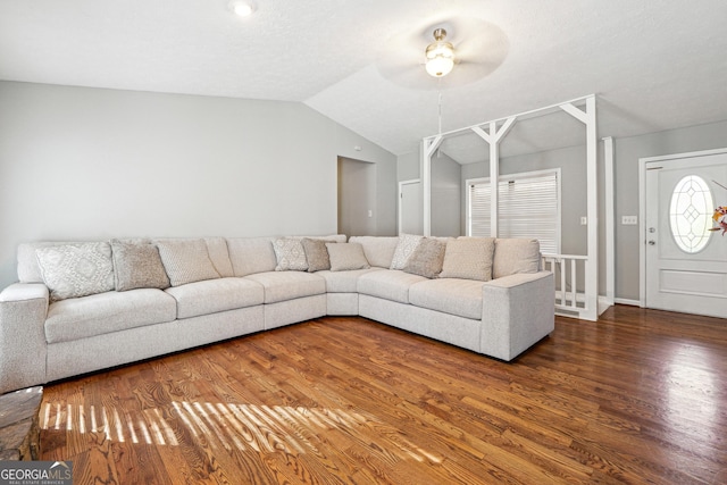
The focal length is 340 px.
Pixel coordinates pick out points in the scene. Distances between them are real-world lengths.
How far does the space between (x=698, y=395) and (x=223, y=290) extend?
11.2ft

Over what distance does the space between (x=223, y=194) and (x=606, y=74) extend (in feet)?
13.9

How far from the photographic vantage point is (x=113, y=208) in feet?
11.0

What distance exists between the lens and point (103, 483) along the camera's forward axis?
1.33 meters

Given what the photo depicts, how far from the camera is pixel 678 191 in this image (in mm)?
3936

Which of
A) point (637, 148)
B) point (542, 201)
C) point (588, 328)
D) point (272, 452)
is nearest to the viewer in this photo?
point (272, 452)

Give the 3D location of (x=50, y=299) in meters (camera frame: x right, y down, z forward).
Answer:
(-2.33, 0.42, 2.49)

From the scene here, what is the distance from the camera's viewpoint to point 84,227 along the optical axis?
322cm

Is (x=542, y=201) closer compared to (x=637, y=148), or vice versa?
(x=637, y=148)

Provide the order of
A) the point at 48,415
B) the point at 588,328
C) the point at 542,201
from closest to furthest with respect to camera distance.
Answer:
1. the point at 48,415
2. the point at 588,328
3. the point at 542,201

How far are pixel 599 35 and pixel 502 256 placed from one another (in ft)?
6.50

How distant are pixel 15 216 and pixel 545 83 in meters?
5.16

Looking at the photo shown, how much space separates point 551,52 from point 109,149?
14.2ft

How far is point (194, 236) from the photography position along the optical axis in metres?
3.87

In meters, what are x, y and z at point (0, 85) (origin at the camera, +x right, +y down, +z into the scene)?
(-3.15, -1.36, 2.91)

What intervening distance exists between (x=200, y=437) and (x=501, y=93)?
407cm

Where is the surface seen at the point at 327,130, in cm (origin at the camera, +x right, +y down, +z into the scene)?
(-54, -170, 506)

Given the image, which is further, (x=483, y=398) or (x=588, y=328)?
(x=588, y=328)

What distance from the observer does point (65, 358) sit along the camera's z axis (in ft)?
7.27

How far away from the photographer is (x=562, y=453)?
1.50 m

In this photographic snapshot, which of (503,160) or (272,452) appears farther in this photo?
(503,160)

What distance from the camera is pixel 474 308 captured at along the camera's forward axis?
2.66 meters

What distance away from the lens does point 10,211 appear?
2.94 m
